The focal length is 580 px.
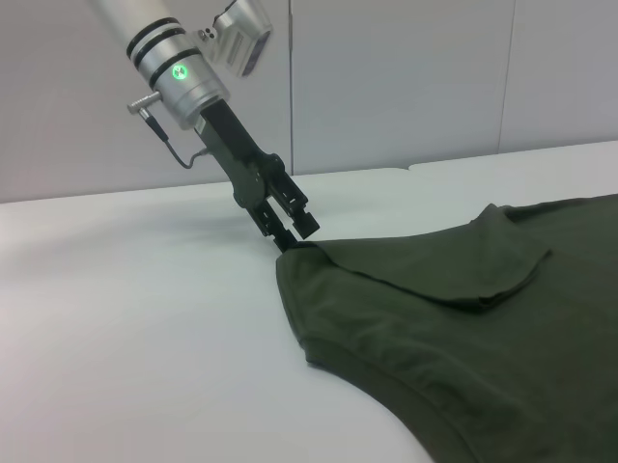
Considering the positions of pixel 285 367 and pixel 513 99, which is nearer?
pixel 285 367

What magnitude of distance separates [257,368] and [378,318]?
0.100 meters

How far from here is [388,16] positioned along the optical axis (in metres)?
0.865

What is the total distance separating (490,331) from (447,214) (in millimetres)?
293

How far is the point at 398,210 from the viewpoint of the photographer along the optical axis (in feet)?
2.355

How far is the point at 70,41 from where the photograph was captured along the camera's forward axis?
2.348 feet

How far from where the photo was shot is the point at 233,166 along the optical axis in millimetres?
549

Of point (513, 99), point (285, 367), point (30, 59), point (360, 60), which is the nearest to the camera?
point (285, 367)

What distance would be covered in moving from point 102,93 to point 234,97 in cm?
17.2

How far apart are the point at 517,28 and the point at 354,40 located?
290 millimetres

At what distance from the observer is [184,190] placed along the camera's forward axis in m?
0.806

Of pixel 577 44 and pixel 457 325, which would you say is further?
pixel 577 44

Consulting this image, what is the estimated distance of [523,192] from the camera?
31.09 inches

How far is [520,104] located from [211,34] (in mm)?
639

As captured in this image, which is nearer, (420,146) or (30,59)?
(30,59)

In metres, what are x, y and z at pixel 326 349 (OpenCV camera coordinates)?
(0.008, 0.080, 0.398)

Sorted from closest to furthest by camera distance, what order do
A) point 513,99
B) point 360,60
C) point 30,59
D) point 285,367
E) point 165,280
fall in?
1. point 285,367
2. point 165,280
3. point 30,59
4. point 360,60
5. point 513,99

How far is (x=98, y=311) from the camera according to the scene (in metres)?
0.476

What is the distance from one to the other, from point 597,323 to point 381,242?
0.725 ft

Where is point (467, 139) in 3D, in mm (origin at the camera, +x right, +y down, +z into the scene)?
(260, -159, 997)

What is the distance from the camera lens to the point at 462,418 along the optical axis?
0.328 m

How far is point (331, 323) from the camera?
432 millimetres

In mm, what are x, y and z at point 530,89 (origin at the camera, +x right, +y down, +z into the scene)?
(369, -246, 1008)
